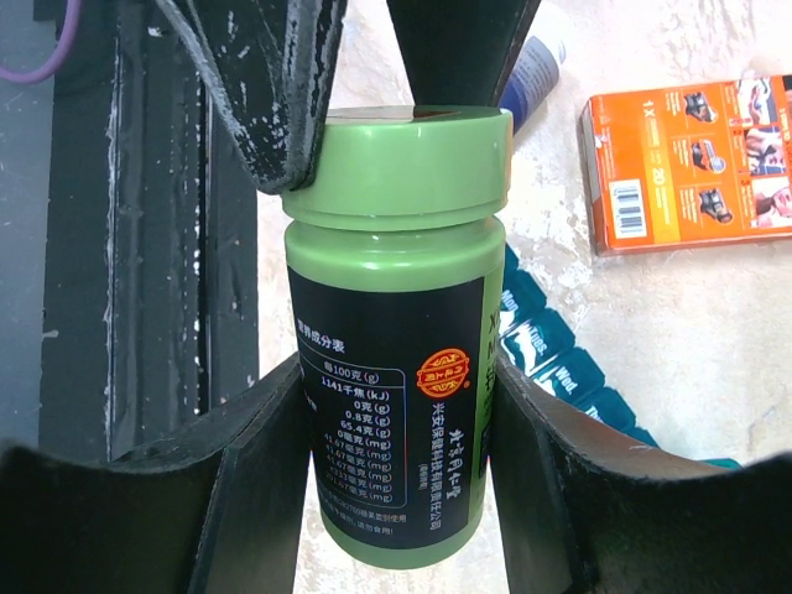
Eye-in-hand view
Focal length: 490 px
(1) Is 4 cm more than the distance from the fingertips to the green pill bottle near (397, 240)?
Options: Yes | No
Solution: No
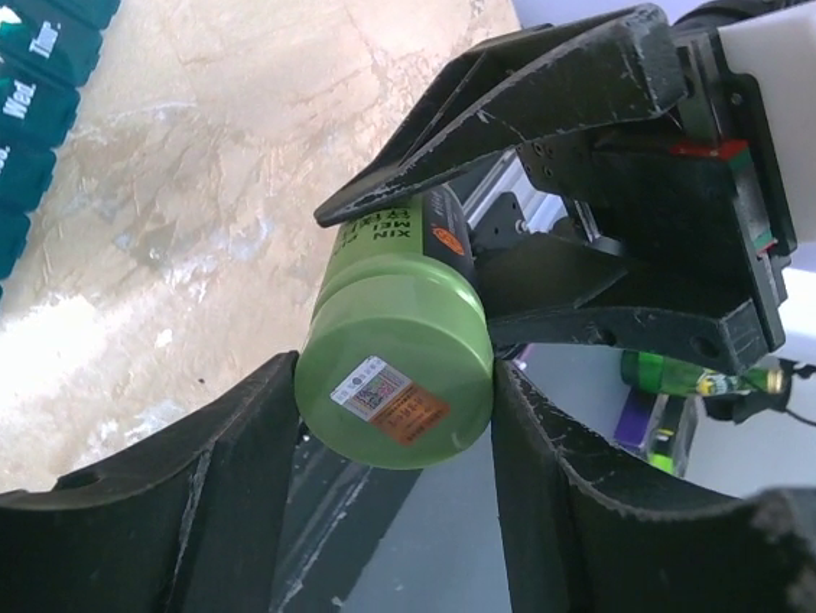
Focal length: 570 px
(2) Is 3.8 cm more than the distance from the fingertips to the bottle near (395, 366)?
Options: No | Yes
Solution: Yes
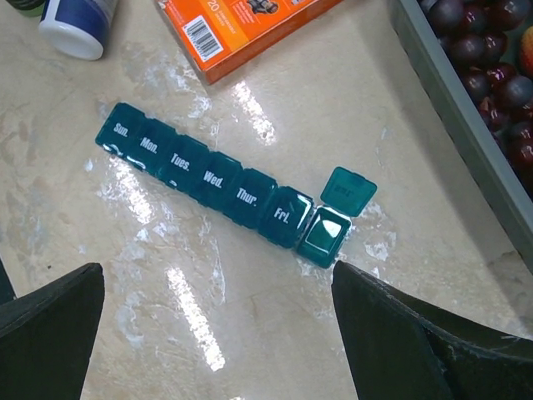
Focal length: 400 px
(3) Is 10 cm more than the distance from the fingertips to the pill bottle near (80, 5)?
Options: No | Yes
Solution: No
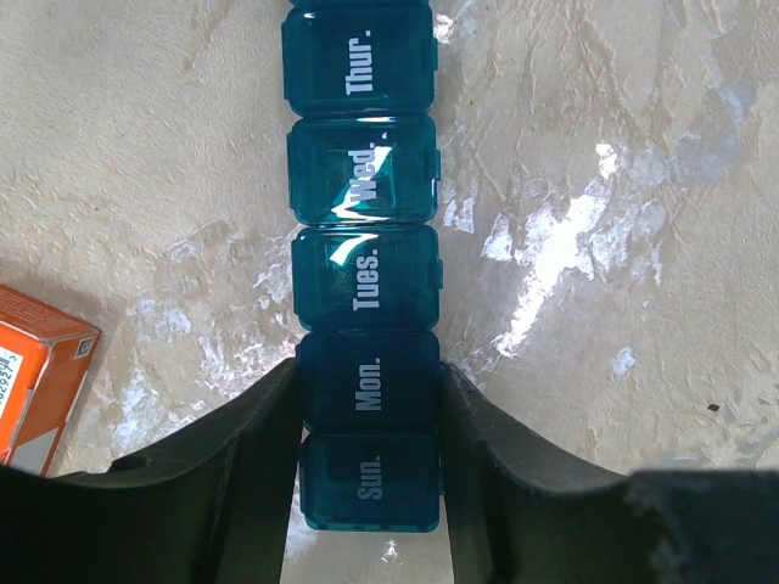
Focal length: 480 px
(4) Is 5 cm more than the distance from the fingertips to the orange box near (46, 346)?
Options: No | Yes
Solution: No
